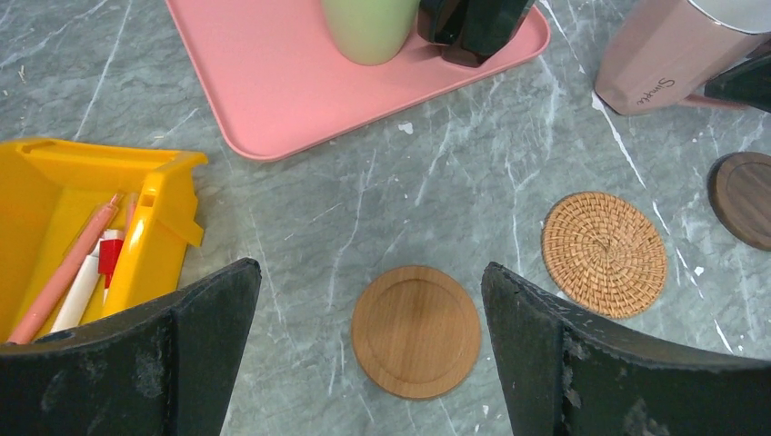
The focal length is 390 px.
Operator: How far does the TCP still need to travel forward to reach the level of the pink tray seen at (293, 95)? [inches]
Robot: 8.2 in.
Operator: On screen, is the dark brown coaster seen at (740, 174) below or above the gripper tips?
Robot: The dark brown coaster seen at (740, 174) appears above the gripper tips in the photo.
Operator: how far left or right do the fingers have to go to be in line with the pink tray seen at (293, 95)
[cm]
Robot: 7.3 cm left or so.
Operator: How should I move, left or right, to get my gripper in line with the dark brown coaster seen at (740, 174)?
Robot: Pretty sure it's right.
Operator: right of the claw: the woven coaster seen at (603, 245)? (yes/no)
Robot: yes
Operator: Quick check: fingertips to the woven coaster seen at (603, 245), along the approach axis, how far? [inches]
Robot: It's 3.8 in.
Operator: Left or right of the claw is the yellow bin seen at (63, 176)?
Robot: Easy: left.
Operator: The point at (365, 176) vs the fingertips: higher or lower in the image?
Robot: In the image, the point at (365, 176) appears higher than the fingertips.
